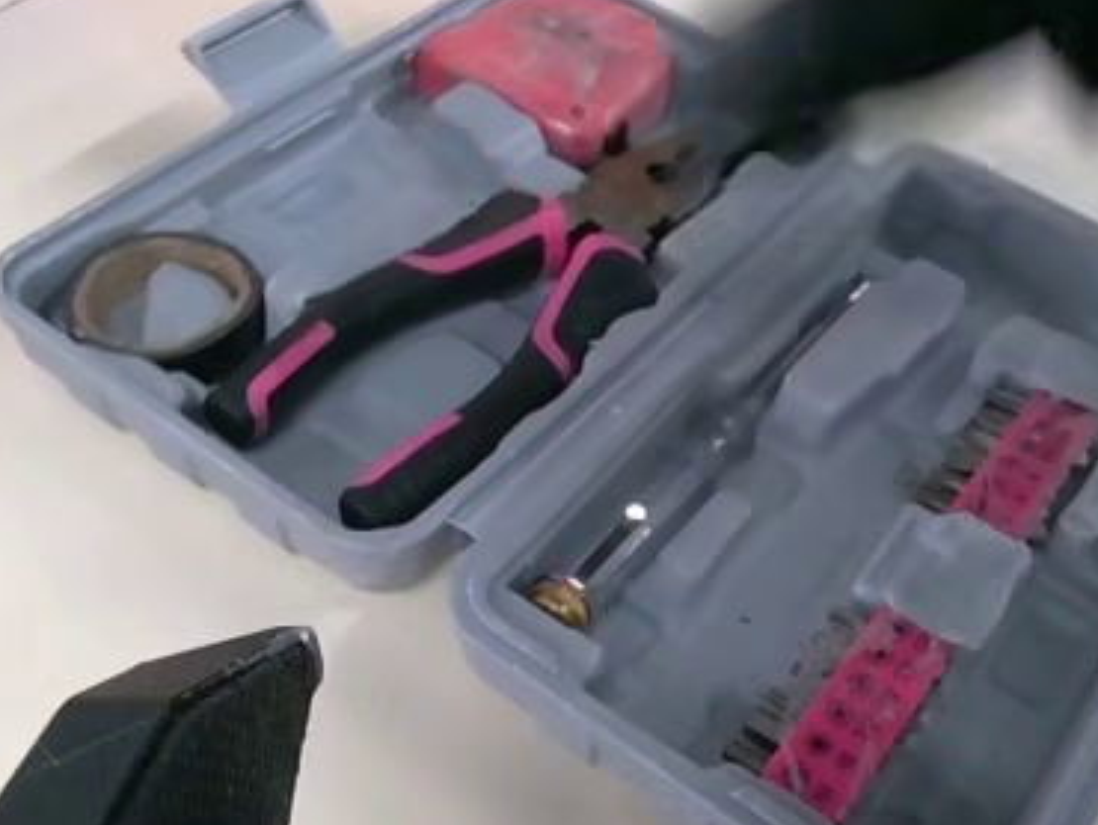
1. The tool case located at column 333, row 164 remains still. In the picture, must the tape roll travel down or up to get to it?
up
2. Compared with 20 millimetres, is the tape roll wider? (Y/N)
Y
